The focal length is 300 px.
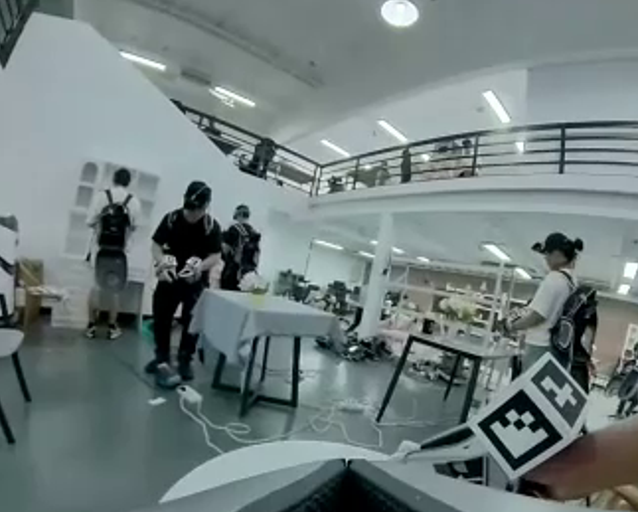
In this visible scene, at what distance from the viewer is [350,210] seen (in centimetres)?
624.0

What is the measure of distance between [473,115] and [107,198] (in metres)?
7.745

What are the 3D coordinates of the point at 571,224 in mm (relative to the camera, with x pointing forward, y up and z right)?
(3492, 603, 3559)

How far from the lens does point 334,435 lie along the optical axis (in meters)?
1.782

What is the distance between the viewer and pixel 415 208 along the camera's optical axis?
5.032 meters

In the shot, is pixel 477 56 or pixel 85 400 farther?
pixel 477 56

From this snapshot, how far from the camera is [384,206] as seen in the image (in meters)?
5.571

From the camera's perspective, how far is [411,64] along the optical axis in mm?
5781

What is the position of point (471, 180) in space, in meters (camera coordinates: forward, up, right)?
(4.222, 1.199, 2.253)

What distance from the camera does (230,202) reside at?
4667 millimetres

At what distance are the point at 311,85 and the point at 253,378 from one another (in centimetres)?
764.7

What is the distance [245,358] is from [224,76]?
8.633 m

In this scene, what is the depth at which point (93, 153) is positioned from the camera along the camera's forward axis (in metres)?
3.284

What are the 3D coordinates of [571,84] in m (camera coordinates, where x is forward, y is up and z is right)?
(3.626, 2.935, 3.846)

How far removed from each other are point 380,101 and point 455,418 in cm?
693.3

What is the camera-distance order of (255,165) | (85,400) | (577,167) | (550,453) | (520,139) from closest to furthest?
(550,453) → (85,400) → (577,167) → (520,139) → (255,165)

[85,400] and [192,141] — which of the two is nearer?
[85,400]

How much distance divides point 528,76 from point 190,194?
561.9 cm

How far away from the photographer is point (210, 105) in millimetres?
8863

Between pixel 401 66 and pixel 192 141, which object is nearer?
pixel 192 141

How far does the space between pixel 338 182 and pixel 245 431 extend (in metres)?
6.332

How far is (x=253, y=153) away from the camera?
6.908 metres

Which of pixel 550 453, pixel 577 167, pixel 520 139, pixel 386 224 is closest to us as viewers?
pixel 550 453
